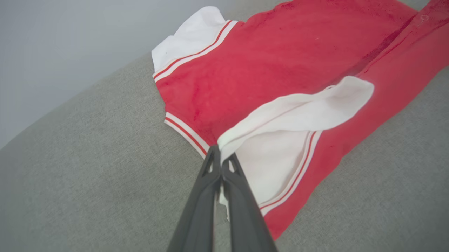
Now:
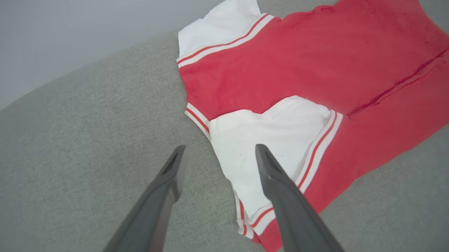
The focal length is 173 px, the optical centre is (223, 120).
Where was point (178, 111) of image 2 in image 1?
[159, 122]
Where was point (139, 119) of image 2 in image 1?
[123, 136]
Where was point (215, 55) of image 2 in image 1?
[187, 65]
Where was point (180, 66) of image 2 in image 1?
[156, 80]
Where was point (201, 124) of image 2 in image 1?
[181, 130]
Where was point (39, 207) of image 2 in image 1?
[38, 235]
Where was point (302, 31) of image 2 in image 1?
[266, 29]
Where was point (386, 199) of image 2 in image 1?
[379, 173]
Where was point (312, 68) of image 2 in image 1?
[280, 60]
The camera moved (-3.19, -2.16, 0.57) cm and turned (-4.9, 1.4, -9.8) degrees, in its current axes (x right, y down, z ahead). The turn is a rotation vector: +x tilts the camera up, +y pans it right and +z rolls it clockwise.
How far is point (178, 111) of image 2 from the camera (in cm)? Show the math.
Match in image 1: (159, 122)
Lens distortion: small
With the camera's turn undone = (159, 122) rotated by (4.9, -1.4, 9.8) degrees = (156, 96)
Disparity in x = 156 - 178 = -22 px
Pixels from centre = 156 - 223 = -67 px
Depth = (focal length · move right - pixels from centre · move ahead) / disparity = (173 · (-3.19) - (-67) · 0.57) / (-22) = (-551.87 - (-38.19)) / (-22) = -513.68 / (-22) = 23.3 cm
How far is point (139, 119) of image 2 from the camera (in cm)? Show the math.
Match in image 1: (123, 136)
Lens distortion: small
With the camera's turn undone = (123, 136) rotated by (4.9, -1.4, 9.8) degrees = (117, 104)
Disparity in x = 117 - 139 = -22 px
Pixels from centre = 117 - 223 = -106 px
Depth = (focal length · move right - pixels from centre · move ahead) / disparity = (173 · (-3.19) - (-106) · 0.57) / (-22) = (-551.87 - (-60.42)) / (-22) = -491.45 / (-22) = 22.3 cm
